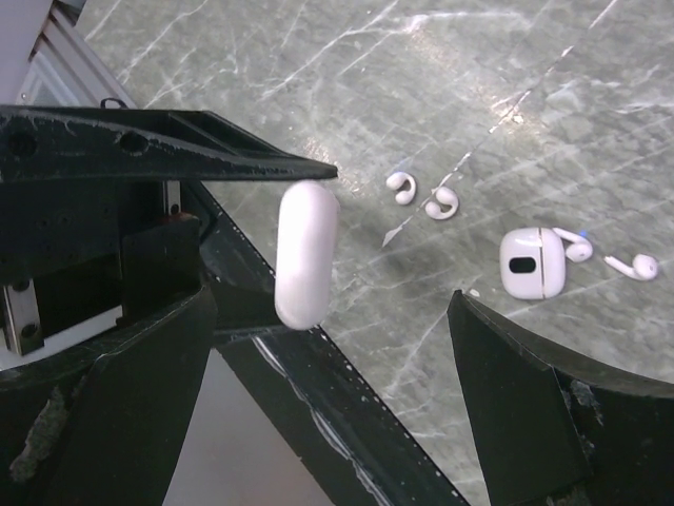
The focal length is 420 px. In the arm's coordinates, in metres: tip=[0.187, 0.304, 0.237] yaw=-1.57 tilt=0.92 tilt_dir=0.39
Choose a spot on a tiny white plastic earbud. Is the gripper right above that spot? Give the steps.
Tiny white plastic earbud: pixel (396, 181)
Going straight down, the gripper lands at: (458, 261)
Gap right in the picture ≈ -0.051 m
Gap up in the picture ≈ 0.068 m
Picture right, in the arm's axes = (cos(yaw), sin(yaw)) = (cos(-1.57), sin(-1.57)) = (0.001, -1.000)
Picture up, in the arm's axes = (-sin(yaw), cos(yaw)) = (1.000, 0.001)
Move = gap right * picture right + gap up * picture up = -0.051 * (0.001, -1.000) + 0.068 * (1.000, 0.001) = (0.068, 0.051) m
Goal = tip + move = (0.187, 0.304) + (0.068, 0.051) = (0.255, 0.355) m
Length of the move = sqrt(0.068^2 + 0.051^2) = 0.085 m
Lined up (within 0.02 m)? 0.085 >= 0.02, so no
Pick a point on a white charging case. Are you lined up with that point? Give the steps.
White charging case: pixel (532, 252)
Going straight down, the gripper lands at: (458, 261)
Gap right in the picture ≈ 0.058 m
Gap up in the picture ≈ 0.011 m
Picture right, in the arm's axes = (cos(yaw), sin(yaw)) = (cos(-1.57), sin(-1.57)) = (0.001, -1.000)
Picture up, in the arm's axes = (-sin(yaw), cos(yaw)) = (1.000, 0.001)
Move = gap right * picture right + gap up * picture up = 0.058 * (0.001, -1.000) + 0.011 * (1.000, 0.001) = (0.011, -0.058) m
Goal = tip + move = (0.187, 0.304) + (0.011, -0.058) = (0.198, 0.246) m
Length of the move = sqrt(0.011^2 + (-0.058)^2) = 0.059 m
Lined up (within 0.02 m)? 0.059 >= 0.02, so no
